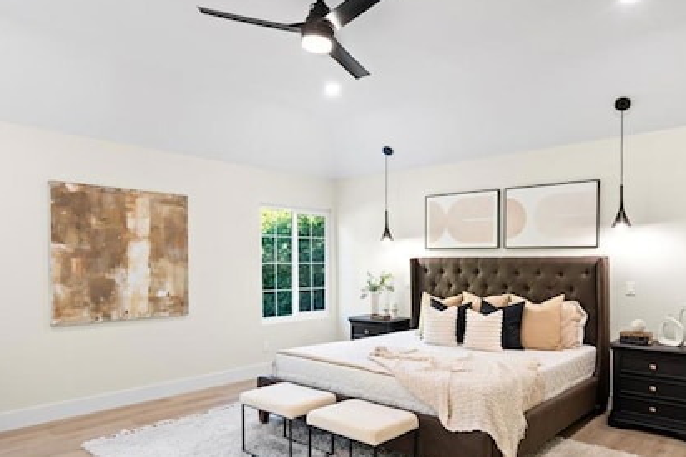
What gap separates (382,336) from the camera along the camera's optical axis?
520 cm

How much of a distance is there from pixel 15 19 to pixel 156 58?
93 centimetres

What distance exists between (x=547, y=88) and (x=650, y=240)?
1.66m

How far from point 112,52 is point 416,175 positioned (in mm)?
3423

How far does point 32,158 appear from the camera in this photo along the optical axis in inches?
182

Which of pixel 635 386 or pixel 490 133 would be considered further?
pixel 490 133

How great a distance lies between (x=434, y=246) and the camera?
5.90 m

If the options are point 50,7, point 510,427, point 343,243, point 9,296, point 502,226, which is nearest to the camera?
point 510,427

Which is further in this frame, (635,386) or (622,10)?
(635,386)

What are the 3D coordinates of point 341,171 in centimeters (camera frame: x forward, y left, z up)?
(689, 0, 74)

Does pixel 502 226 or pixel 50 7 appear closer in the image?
pixel 50 7

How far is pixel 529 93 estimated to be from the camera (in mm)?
4511

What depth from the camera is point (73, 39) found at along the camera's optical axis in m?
4.04

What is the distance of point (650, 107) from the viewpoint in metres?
4.16

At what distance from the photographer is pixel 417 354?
379cm

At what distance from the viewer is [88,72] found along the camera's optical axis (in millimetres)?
4386

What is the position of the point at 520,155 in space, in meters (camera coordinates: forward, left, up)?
(5.21, -1.89, 0.76)

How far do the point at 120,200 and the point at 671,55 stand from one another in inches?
195

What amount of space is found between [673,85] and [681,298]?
5.89ft

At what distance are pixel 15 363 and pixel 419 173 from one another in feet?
14.8

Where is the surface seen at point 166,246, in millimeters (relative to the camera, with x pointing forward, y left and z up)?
(5391, 1828, -215)

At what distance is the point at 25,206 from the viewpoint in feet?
15.0

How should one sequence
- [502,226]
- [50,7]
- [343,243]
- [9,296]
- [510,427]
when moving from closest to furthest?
[510,427], [50,7], [9,296], [502,226], [343,243]
